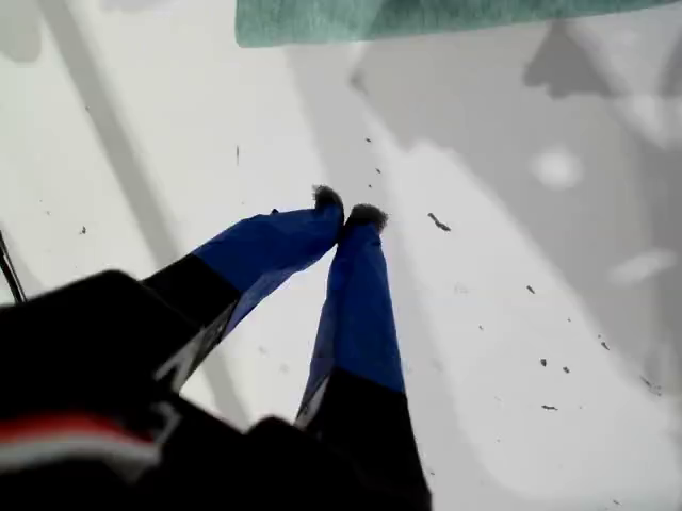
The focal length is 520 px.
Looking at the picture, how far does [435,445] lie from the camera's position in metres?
0.28

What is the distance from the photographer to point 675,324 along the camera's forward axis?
183 mm

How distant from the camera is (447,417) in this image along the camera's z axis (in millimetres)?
266

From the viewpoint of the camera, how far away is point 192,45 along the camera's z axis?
0.24 meters

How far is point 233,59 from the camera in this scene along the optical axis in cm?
23.3

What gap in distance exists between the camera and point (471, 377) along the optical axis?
24.4 cm

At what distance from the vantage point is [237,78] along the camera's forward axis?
0.24 meters

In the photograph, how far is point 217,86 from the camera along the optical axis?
24.8 cm
